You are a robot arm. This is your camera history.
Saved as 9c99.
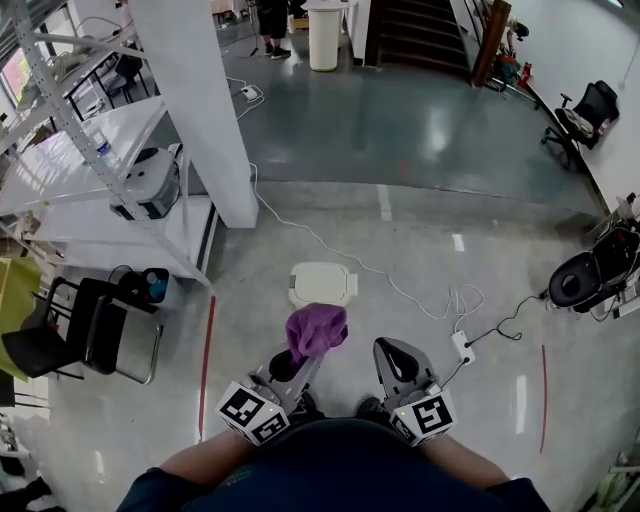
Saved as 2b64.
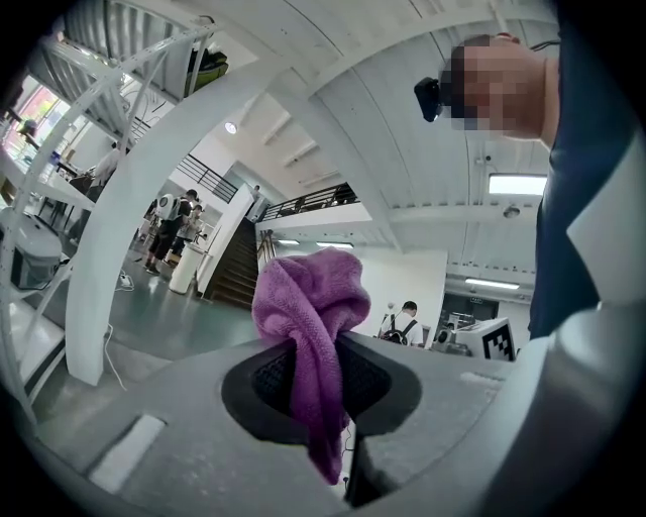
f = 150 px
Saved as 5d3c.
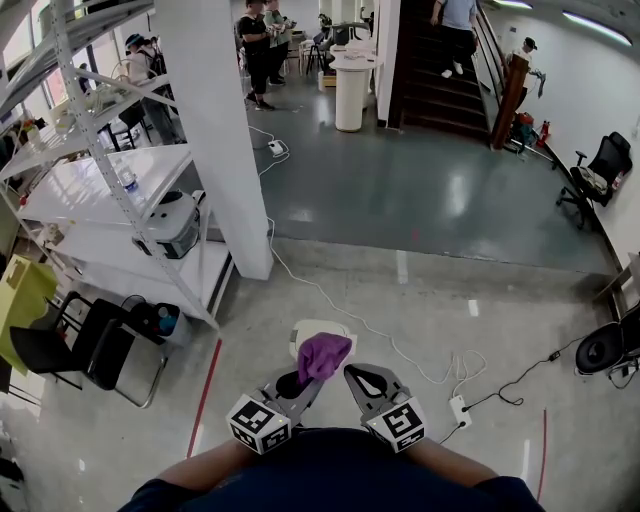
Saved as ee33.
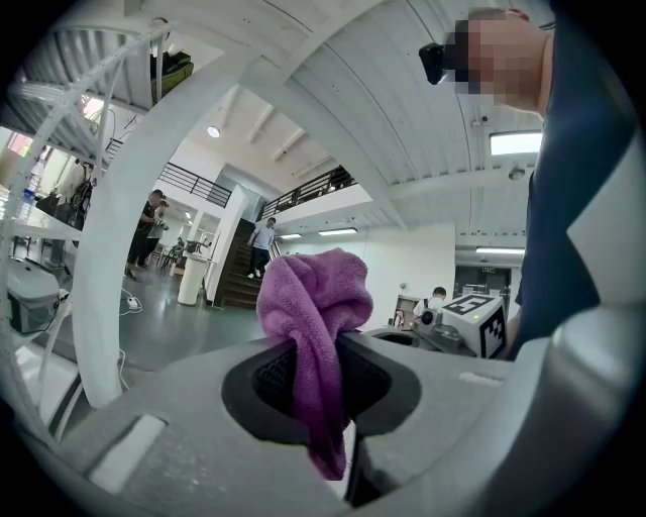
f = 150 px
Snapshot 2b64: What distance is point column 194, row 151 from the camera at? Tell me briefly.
4.20 meters.
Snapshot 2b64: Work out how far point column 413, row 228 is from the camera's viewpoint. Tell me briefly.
I'd say 2.49 meters.
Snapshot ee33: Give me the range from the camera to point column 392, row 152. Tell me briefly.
Approximately 1.58 meters.
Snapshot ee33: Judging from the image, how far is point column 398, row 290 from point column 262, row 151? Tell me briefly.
7.63 meters
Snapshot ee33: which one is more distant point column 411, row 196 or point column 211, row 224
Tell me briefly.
Point column 211, row 224 is the farther one.
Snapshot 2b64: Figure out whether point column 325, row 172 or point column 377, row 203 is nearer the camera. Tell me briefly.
Point column 377, row 203.
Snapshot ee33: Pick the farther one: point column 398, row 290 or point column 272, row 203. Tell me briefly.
Point column 272, row 203 is more distant.
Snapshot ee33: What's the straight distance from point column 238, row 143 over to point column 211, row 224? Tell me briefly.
Looks like 3.78 meters.
